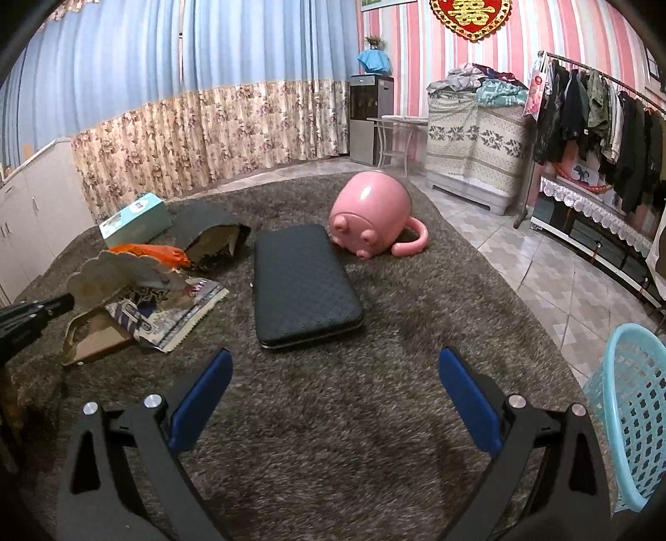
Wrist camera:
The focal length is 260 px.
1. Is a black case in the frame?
yes
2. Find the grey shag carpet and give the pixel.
416,333
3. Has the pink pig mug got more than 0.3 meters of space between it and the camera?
no
